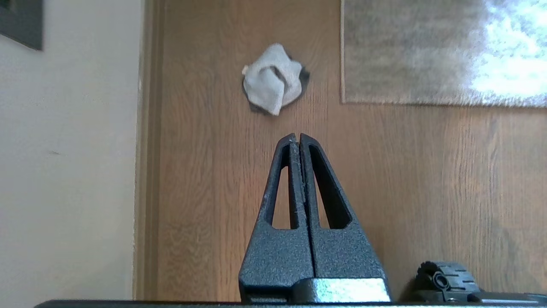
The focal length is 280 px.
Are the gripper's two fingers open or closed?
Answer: The two fingers are closed, or very nearly so.
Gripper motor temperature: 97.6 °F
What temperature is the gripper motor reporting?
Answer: The gripper motor is reporting 97.6 °F.
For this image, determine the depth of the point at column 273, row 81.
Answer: Estimated at 553 millimetres.
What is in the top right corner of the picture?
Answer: A shiny greyish-brown rug or mat
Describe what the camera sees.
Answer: A black gripper points out over a brown wood-grain floor. A crumpled pale cloth lies ahead of its tips, with a shiny greyish-brown rug or mat to the right. A pale wall-like surface runs along the left side.
